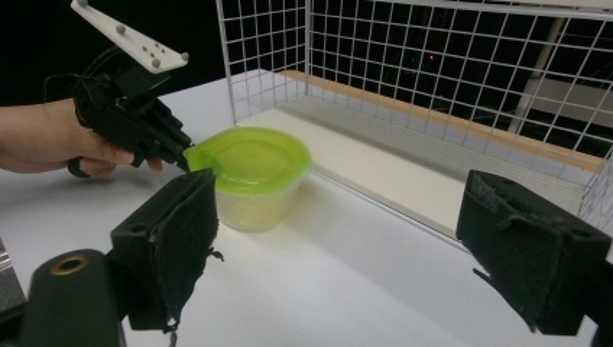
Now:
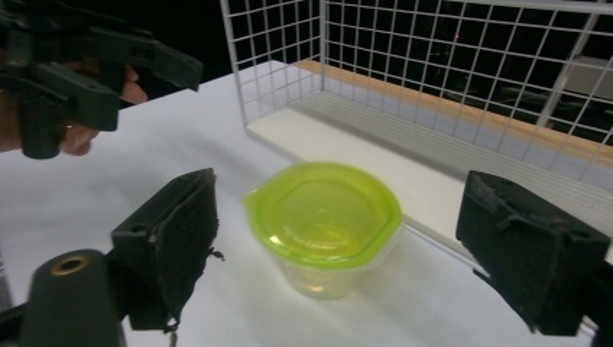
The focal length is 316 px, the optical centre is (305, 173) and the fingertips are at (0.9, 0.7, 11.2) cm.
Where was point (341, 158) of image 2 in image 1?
[324, 151]
